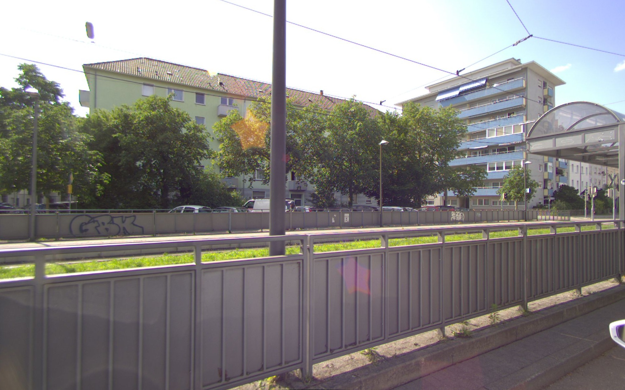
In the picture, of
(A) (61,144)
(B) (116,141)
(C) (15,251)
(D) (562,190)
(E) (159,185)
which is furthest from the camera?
(D) (562,190)

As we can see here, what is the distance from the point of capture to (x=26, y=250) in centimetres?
825

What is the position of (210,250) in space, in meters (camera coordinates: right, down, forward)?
(-3.05, 1.49, 9.36)

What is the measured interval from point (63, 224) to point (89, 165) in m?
13.4

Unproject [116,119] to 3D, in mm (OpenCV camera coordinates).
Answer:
(-13108, -4965, 21178)

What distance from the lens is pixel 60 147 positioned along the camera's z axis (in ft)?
54.8

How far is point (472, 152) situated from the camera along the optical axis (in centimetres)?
5569

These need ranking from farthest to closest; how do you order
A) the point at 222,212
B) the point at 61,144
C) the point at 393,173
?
the point at 393,173 → the point at 61,144 → the point at 222,212

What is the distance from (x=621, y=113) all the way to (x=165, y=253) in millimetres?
10607

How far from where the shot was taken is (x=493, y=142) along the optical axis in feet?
177

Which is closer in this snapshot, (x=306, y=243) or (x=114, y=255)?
(x=114, y=255)

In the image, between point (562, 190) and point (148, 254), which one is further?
point (562, 190)

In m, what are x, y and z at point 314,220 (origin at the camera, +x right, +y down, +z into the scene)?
(-0.03, 1.08, 15.59)

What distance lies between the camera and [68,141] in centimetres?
1730

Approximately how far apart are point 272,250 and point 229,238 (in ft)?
7.05

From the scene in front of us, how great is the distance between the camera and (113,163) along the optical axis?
23.4 meters

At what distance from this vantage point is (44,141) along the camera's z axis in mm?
16243

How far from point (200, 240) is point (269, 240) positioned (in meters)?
2.44

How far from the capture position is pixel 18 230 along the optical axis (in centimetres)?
1002

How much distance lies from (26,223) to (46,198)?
8.88 m

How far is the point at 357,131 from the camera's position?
31265mm

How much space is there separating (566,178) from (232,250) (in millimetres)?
78058

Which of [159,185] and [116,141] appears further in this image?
[159,185]
